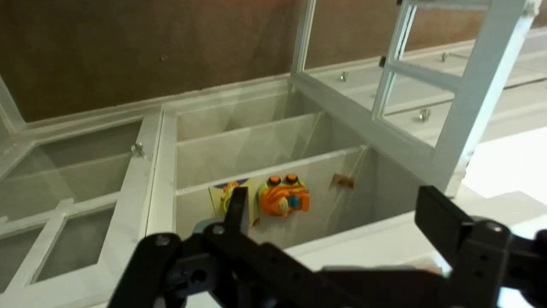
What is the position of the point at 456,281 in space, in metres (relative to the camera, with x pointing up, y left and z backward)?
(-0.033, -0.047, -0.082)

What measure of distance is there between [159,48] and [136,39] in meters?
0.080

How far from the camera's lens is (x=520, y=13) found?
0.425m

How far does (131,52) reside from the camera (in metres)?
1.169

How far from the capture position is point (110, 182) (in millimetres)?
787

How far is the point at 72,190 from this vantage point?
2.552 ft

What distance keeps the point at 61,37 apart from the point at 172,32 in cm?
37.0

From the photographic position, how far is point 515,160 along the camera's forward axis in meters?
0.677

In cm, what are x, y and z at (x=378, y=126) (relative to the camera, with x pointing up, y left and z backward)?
(6.9, -23.9, -72.9)

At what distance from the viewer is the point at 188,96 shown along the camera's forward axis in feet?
4.233

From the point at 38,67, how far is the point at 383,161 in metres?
1.206

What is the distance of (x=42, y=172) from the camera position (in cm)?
86.9

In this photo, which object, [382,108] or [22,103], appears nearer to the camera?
[382,108]

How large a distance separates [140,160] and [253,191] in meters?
0.292

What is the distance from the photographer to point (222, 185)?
728 mm

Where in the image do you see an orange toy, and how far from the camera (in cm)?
[282,198], 73.8 cm

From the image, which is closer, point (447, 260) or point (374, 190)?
point (447, 260)

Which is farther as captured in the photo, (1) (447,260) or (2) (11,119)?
(2) (11,119)
